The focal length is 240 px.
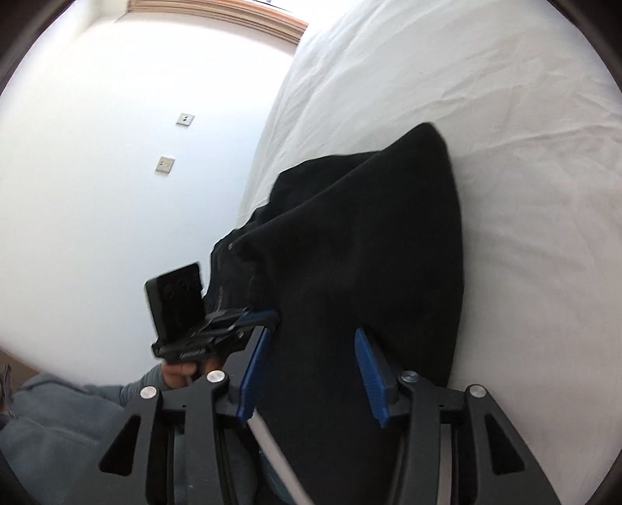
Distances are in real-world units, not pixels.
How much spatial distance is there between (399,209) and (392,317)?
4.9cm

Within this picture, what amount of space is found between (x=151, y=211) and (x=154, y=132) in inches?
20.16

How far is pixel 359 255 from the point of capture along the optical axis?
0.118m

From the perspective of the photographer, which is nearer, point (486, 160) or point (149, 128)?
point (486, 160)

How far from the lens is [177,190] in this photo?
1.105 m

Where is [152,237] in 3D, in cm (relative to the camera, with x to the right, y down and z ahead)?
(-80.2, -17.0, 105.3)

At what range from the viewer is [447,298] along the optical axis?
8.2 cm

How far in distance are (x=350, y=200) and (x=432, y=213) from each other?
0.163 feet

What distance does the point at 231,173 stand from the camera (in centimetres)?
123.8

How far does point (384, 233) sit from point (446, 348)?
5.8 centimetres

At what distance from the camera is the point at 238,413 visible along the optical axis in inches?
2.37

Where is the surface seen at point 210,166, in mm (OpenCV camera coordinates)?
(-544, -583, 1183)

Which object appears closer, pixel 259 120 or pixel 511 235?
pixel 511 235

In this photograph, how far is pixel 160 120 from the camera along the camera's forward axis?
41.03 inches

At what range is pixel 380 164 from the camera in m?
0.110

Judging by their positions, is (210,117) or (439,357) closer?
(439,357)

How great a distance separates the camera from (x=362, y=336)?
4.18 inches

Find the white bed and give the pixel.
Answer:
(505,155)
